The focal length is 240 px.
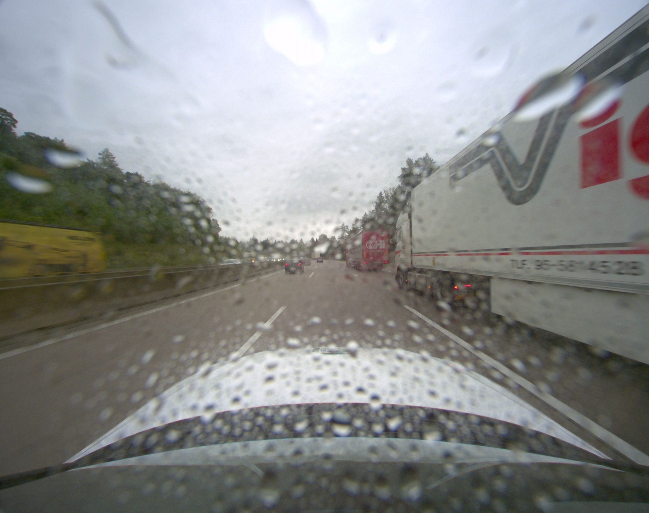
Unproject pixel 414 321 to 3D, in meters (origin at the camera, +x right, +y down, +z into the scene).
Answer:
(2.02, 1.54, 5.74)

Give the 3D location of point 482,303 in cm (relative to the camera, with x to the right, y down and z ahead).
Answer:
(296, 93, 468)

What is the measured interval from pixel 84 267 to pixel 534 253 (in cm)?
2561

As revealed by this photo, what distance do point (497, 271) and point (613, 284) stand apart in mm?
1922

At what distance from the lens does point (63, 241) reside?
16646mm

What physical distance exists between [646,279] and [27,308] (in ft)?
33.9

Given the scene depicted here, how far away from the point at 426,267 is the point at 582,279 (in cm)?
492

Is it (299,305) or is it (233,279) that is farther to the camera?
(233,279)

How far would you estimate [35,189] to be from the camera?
129 feet

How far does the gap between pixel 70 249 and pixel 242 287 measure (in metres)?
14.2

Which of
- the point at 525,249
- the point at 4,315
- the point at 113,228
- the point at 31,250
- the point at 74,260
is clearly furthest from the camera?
the point at 113,228

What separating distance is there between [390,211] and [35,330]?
2138 centimetres

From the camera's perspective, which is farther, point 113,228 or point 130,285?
point 113,228

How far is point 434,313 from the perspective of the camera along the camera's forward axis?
20.1ft

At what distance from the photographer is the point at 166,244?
179ft

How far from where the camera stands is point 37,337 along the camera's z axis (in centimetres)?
513

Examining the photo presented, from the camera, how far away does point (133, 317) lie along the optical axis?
6.57m

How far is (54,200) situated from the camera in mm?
44752

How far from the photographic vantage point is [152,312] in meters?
7.24

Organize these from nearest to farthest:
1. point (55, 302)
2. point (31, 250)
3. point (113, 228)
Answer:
point (55, 302) → point (31, 250) → point (113, 228)

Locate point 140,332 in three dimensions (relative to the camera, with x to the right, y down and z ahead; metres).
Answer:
(-4.10, 1.65, 5.28)

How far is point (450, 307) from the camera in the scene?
5936mm

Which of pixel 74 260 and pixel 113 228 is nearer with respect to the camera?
pixel 74 260
